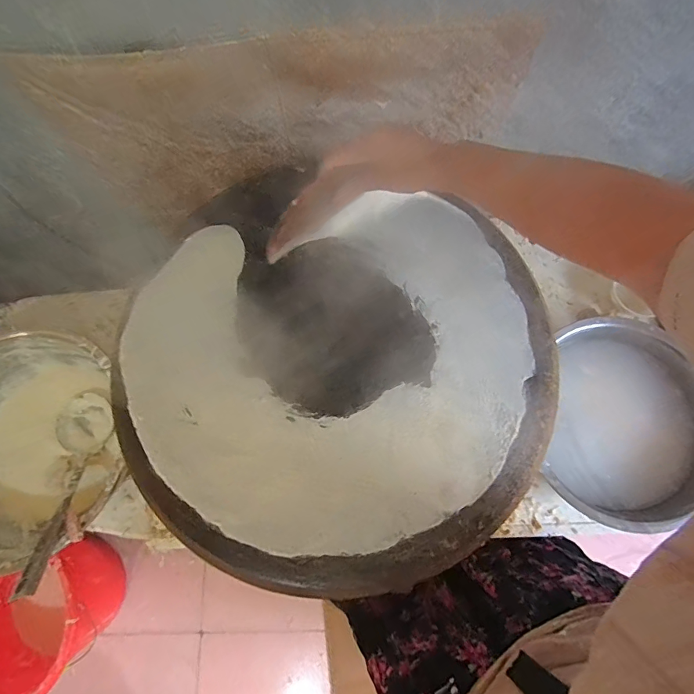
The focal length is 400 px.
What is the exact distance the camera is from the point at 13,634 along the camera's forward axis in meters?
1.050

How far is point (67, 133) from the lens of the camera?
2.030 ft

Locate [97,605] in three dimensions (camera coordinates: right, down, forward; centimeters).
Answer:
(-72.4, 75.0, 116.5)

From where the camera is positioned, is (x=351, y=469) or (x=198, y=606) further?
(x=198, y=606)

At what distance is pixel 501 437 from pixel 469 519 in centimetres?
9.9

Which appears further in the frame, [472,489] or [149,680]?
[149,680]

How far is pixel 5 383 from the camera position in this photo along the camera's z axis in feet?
2.524

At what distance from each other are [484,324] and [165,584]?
1220 mm

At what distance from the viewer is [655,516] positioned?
0.654 m

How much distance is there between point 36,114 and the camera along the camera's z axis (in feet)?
1.903

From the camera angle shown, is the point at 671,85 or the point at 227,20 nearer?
the point at 227,20

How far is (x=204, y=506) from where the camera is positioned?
1.461ft

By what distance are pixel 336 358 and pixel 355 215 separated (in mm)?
191

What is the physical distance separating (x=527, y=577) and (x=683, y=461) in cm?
31.2

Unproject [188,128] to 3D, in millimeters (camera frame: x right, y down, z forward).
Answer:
(-239, -331, 609)

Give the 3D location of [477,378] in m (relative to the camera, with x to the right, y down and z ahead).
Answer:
(0.158, 0.038, 0.486)

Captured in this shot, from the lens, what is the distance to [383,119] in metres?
0.594

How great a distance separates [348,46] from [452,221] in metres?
0.250

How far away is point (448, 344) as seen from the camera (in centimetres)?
49.4

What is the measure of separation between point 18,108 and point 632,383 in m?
1.032

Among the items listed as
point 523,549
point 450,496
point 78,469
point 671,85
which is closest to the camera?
point 450,496

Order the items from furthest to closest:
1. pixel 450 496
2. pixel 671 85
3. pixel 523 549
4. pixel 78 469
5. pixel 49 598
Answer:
pixel 49 598 > pixel 523 549 > pixel 78 469 > pixel 671 85 > pixel 450 496

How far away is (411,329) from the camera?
497 millimetres
